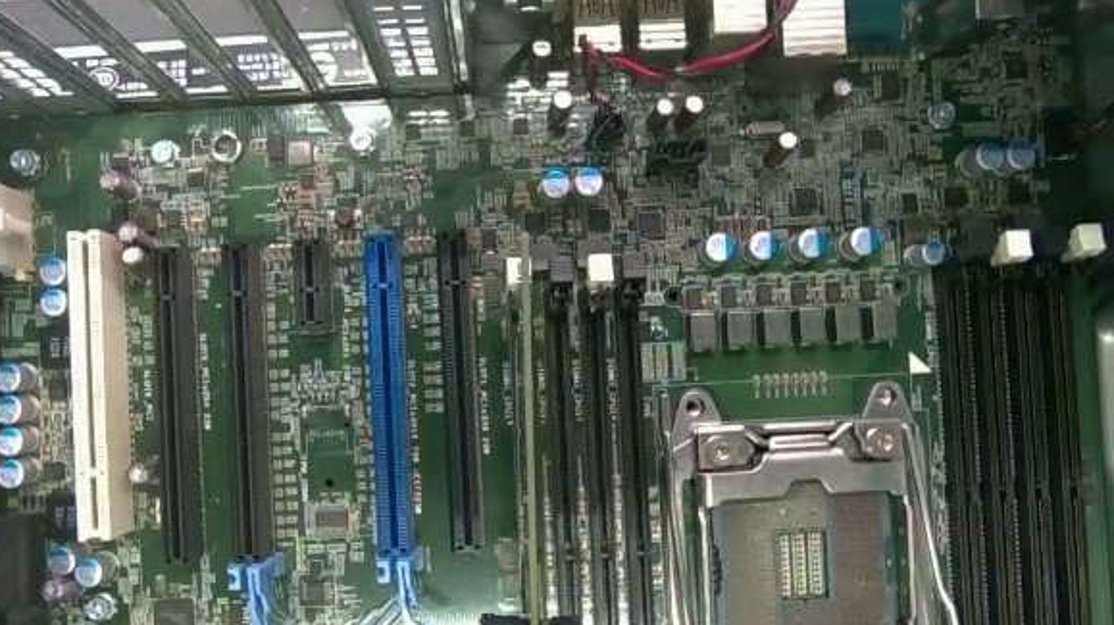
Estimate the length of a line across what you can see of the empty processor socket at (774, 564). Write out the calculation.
Physical size: about 7.8 cm
Opposite edges: (668, 568), (939, 558)
Size in the image = sqrt((939 - 668)^2 + (568 - 558)^2) = 271 px
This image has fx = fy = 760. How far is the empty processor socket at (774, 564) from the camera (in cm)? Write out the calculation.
Depth = focal length * physical size / size in the image = 760 * 7.8 / 271 = 21.9 cm
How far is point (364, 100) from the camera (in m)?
0.223
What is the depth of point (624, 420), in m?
0.218
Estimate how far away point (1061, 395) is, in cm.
21.7
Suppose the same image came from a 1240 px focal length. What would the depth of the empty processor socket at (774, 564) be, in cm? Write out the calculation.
Depth = focal length * physical size / size in the image = 1240 * 7.8 / 271 = 35.7 cm
